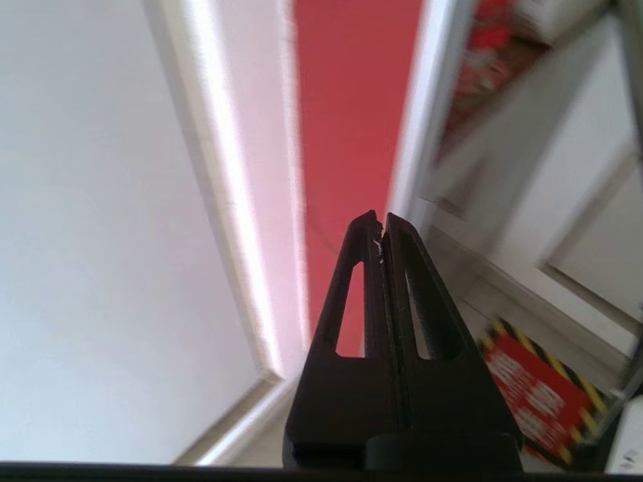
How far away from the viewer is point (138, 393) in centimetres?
68.9

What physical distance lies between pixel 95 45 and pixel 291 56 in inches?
7.74

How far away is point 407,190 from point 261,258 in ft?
0.92

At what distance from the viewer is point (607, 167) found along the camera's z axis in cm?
100.2

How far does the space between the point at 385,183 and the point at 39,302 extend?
39.5 centimetres

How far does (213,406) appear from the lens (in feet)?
2.97

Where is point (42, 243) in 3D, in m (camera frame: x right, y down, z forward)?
(-0.273, 0.002, 0.439)

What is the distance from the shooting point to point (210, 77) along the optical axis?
466 millimetres

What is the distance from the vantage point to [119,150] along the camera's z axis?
1.464 feet

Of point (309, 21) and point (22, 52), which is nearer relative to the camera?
point (22, 52)

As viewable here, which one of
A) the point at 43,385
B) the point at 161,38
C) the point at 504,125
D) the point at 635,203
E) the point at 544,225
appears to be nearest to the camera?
the point at 161,38

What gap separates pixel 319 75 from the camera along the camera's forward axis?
476 mm

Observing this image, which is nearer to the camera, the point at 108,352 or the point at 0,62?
the point at 0,62

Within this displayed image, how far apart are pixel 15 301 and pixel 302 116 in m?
0.37

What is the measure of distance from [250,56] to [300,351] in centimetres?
68.7

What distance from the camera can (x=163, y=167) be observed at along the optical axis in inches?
19.57

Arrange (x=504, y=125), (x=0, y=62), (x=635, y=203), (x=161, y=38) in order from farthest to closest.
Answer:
(x=635, y=203)
(x=504, y=125)
(x=161, y=38)
(x=0, y=62)

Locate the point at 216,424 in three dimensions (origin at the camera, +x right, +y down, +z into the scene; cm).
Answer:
(-23.0, 40.1, 96.0)

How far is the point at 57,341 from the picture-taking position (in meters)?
0.52

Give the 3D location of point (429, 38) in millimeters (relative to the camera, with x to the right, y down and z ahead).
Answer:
(88, -165, 353)

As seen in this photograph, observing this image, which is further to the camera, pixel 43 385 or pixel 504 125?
pixel 504 125

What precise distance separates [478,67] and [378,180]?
220 millimetres

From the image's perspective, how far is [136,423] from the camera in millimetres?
730
